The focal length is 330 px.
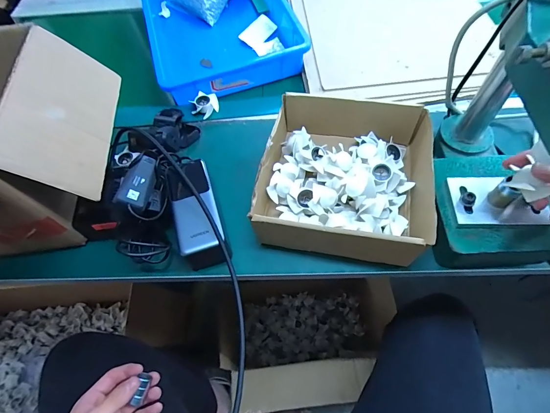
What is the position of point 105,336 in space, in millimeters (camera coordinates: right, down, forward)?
(-281, 216, 542)

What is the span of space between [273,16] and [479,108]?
42.0cm

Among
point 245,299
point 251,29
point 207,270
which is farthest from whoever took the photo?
point 245,299

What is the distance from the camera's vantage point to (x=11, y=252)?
38.0 cm

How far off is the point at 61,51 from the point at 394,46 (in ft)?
1.582

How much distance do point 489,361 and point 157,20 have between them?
1.197 metres

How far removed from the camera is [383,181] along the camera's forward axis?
0.387 meters

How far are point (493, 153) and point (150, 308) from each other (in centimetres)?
79.2

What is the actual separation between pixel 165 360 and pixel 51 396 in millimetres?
206

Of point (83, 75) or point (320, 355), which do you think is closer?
point (83, 75)

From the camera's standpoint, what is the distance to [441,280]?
1075mm

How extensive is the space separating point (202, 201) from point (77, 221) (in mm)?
158

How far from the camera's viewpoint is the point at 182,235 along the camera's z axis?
0.370 metres

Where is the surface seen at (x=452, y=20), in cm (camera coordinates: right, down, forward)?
(29.2, -30.5, 53.7)

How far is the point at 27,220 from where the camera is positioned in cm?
35.6

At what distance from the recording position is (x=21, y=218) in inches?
13.66

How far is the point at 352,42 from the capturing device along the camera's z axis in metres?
0.556

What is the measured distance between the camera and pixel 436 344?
1.595 feet

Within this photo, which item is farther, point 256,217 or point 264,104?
point 264,104

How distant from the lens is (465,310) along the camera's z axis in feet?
1.800

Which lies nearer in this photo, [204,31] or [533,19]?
[533,19]

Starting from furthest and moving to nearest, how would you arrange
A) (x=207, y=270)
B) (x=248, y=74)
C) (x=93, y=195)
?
1. (x=248, y=74)
2. (x=207, y=270)
3. (x=93, y=195)

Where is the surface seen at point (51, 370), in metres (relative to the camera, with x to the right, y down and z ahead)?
(-0.339, 0.249, 0.496)
